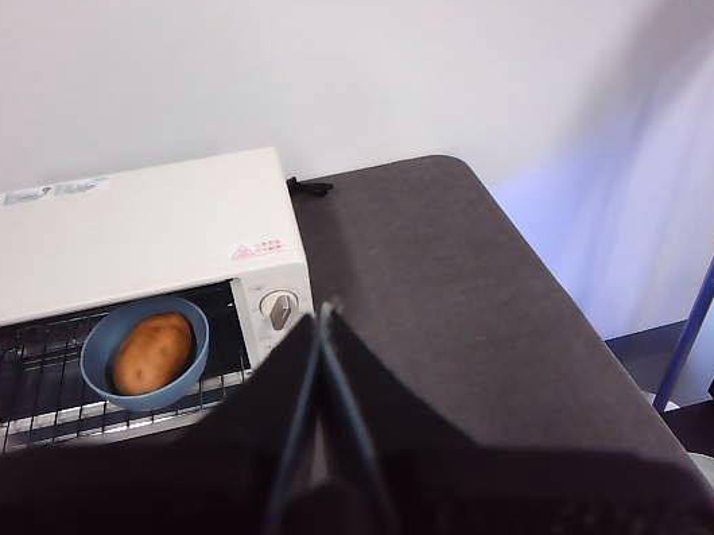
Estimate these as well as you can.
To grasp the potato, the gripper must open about 7 centimeters.
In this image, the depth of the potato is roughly 57 centimeters.
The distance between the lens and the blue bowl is 59 centimeters.
